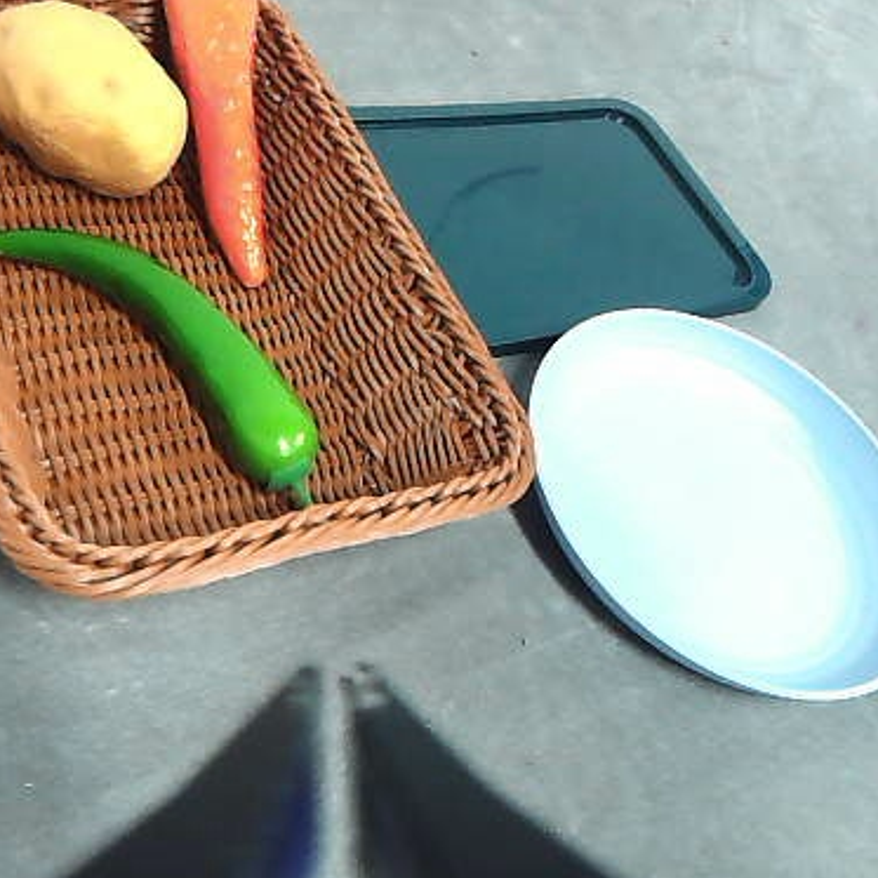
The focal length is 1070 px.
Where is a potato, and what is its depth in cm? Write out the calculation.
Position in the image: (76, 95)
Opposite edges: (24, 150), (136, 39)
Size in the image = √((136 - 24)² + (150 - 39)²) = 158 px
Actual size ≈ 6.3 cm
Distance = focal length · actual size / size in the image = 1070 · 6.3 / 158 = 42.7 cm
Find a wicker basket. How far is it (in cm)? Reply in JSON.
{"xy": [15, 486], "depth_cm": 31.1}
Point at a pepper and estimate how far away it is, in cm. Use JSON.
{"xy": [173, 340], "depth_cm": 40.0}
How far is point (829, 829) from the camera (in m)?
0.416
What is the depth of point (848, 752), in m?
0.440
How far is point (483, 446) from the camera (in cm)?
39.5
